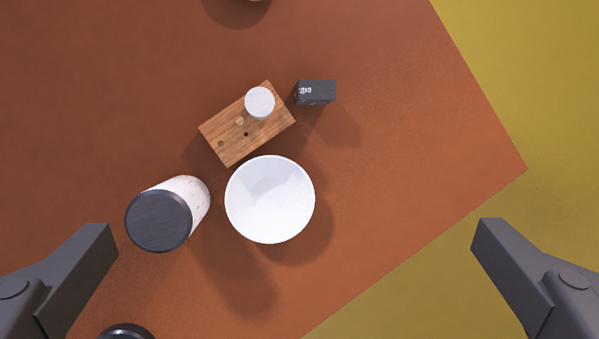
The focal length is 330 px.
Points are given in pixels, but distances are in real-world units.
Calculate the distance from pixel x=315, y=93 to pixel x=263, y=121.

approximately 0.075m

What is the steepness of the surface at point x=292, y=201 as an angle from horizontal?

approximately 43°

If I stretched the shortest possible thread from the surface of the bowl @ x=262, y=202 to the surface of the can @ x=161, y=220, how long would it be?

approximately 0.024m

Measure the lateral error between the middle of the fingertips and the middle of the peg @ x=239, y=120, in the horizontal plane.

approximately 0.055m

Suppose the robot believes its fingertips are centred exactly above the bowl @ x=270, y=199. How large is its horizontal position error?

approximately 0.056m

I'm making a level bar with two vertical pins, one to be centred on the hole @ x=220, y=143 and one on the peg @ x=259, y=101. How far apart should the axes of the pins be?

approximately 0.067m

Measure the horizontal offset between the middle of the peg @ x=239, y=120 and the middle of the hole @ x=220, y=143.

approximately 0.038m

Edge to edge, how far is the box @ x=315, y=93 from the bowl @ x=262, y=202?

approximately 0.070m

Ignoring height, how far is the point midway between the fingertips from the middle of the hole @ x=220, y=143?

approximately 0.063m

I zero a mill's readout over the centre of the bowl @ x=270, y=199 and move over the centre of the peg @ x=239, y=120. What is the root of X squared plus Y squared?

approximately 0.104m

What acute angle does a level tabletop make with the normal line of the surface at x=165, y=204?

approximately 90°

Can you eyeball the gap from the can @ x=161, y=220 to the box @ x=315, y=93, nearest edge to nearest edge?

approximately 0.161m

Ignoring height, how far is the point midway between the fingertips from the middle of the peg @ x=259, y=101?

approximately 0.062m

